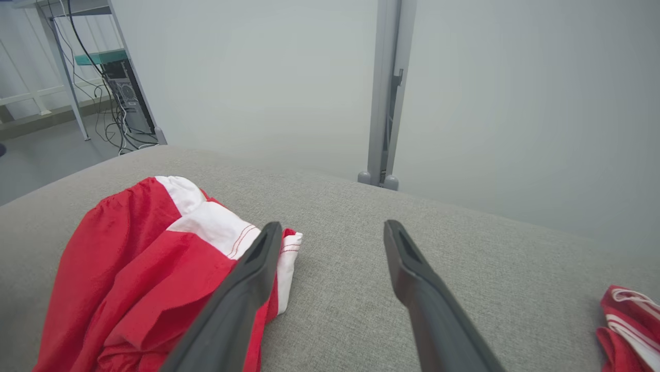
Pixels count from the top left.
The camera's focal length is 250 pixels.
Which has the larger distance to the camera, the surface at [438, 159] or the surface at [212, 85]? Answer in a sentence. Answer: Of the surface at [438, 159] and the surface at [212, 85], the more distant from the viewpoint is the surface at [212, 85].
At which pixel can you see any garment, and how far away, in inches? Not visible? Then just say none. Answer: [144, 269], 7.7 inches
